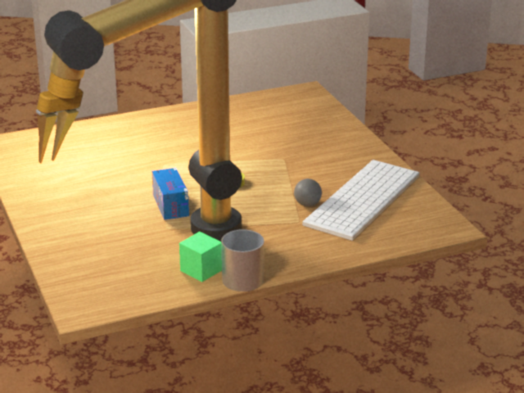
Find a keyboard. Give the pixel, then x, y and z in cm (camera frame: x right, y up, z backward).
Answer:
(361, 200), at (23.6, -0.9, -288.2)

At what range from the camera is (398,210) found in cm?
287.2

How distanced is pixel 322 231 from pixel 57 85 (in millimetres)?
731

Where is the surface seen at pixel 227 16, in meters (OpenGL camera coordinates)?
(-0.073, 0.375, -2.534)

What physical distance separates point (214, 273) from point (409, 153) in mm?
1983

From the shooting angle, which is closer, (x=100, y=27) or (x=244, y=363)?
(x=100, y=27)

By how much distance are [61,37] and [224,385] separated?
1296mm

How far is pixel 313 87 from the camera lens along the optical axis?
11.453 ft

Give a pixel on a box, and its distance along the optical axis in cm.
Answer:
[170,193], 280.5 cm

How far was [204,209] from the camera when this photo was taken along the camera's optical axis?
2.75 meters

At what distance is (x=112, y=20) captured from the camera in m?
2.38

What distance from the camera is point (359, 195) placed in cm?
290.3

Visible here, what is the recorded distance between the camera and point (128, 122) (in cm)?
329.1

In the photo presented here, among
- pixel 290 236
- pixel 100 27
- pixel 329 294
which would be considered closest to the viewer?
pixel 100 27

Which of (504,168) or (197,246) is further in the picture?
(504,168)

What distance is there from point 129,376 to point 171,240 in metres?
0.71

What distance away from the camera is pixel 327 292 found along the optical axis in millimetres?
3677

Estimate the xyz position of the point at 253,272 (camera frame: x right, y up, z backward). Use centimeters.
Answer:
(-1.8, -16.0, -255.9)

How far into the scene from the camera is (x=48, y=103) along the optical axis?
7.894ft
